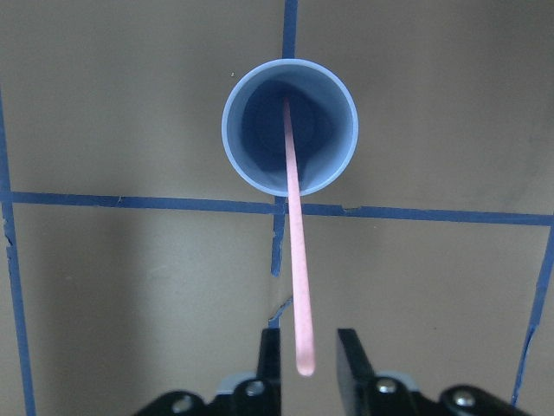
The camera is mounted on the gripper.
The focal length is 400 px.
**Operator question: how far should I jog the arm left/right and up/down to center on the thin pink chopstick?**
0.3 centimeters to the left, 2.7 centimeters up

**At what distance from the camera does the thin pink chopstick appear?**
15.9 centimeters

